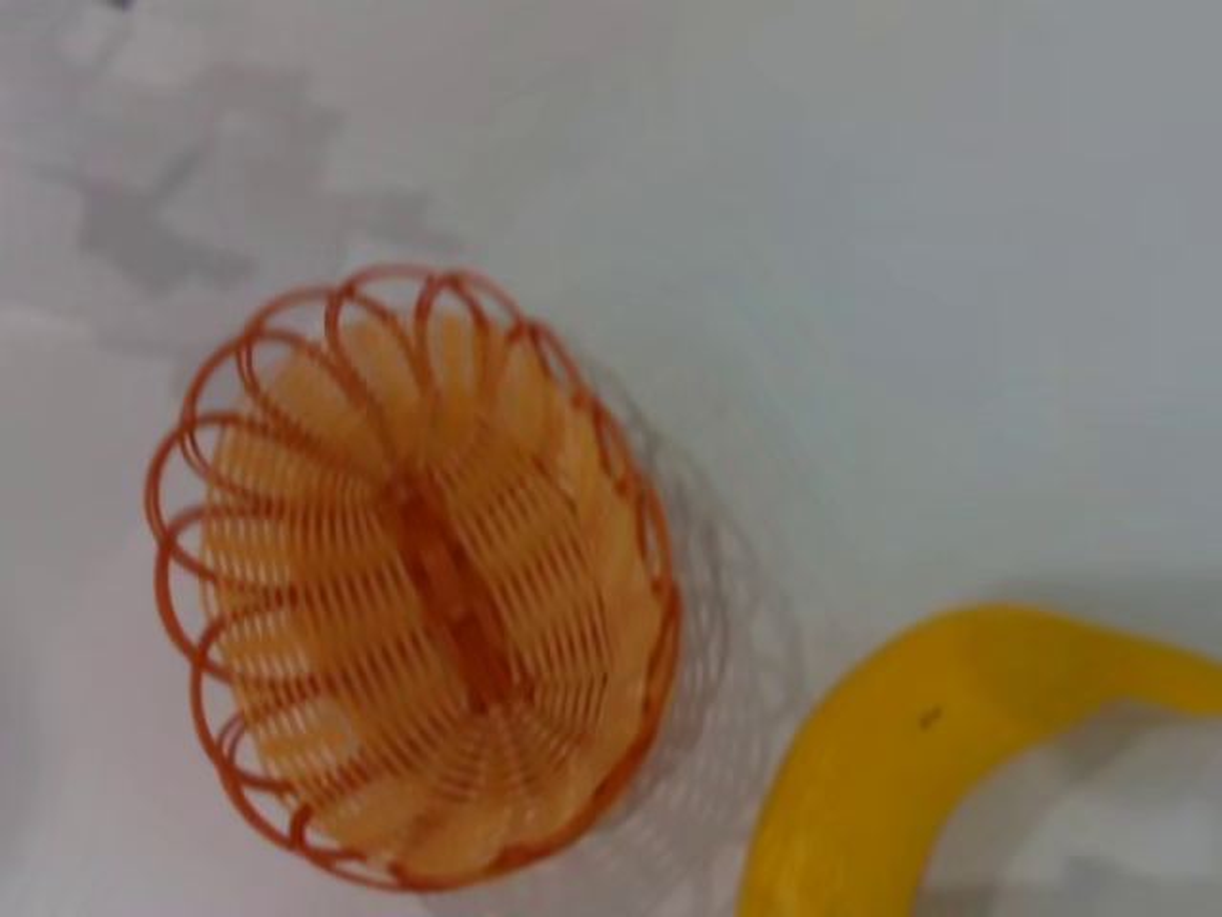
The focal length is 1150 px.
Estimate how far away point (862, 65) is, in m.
0.39
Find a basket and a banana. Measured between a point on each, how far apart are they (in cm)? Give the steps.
Basket: pixel (422, 539), depth ≈ 33.3 cm
Banana: pixel (978, 682), depth ≈ 25.9 cm
Gap in the image plane ≈ 14.0 cm
Depth gap = 33.3 − 25.9 = 7.4 cm
Straight-line distance = √(gap in the image plane² + depth gap²) = √(14.0² + 7.4²) = 15.8 cm
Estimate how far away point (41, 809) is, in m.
0.32
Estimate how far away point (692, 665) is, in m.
0.30
